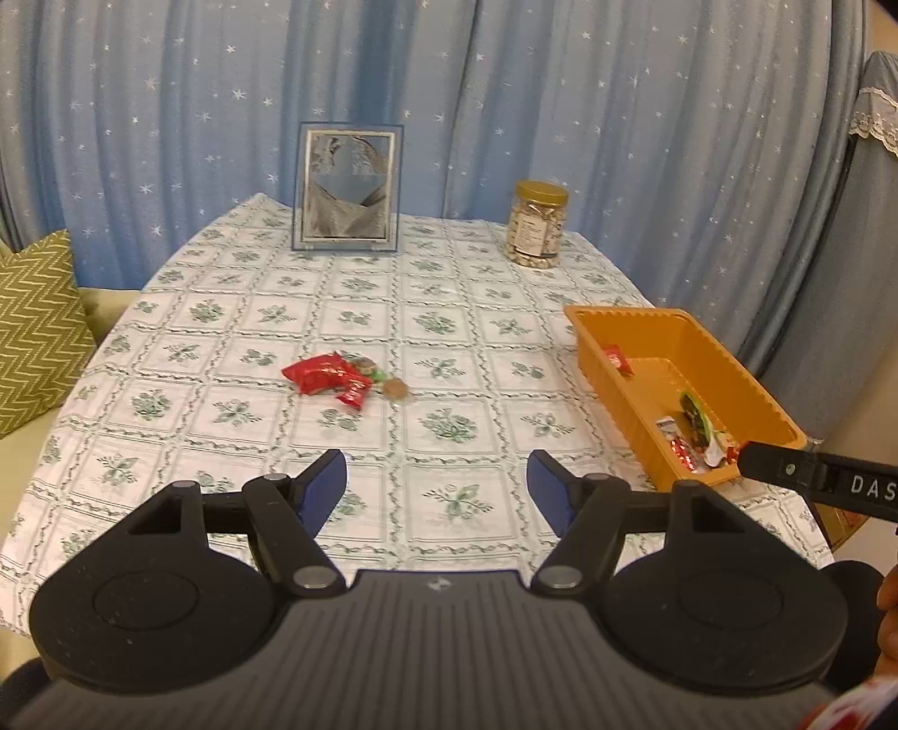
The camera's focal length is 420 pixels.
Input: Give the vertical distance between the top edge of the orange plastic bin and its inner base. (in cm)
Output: 6.6
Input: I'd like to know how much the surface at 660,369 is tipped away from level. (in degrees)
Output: 3
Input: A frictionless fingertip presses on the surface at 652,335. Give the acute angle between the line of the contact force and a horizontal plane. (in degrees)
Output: 18
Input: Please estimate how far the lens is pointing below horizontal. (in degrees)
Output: 38
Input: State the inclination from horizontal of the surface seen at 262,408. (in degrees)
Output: 0
